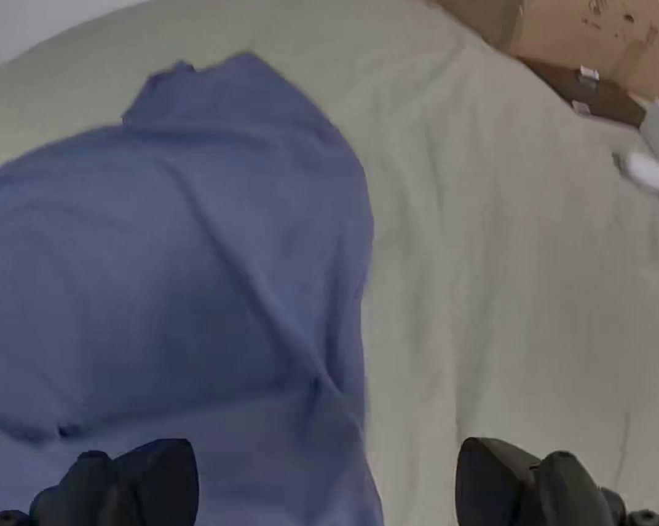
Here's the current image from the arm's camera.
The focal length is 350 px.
Give me the depth of the point at (392, 366). [centimetres]
Maybe 18.9 cm.
From this vantage point, how far off is the point at (356, 224)? [centimetres]
Roughly 24.1 cm from the viewpoint.
Which is closer to where the photo was taken from, the point at (611, 125) or the point at (313, 392)?
The point at (313, 392) is closer to the camera.
What is the distance between the point at (356, 224) and the point at (392, 366), measured point to point? [centimetres]
Somewhere around 10.1 cm.
Need depth of the point at (310, 40) from the camera. [centimetres]
Maybe 43.0 cm.
How far off is the point at (313, 392) from the point at (611, 125)? [centimetres]
It's about 52.4 cm.
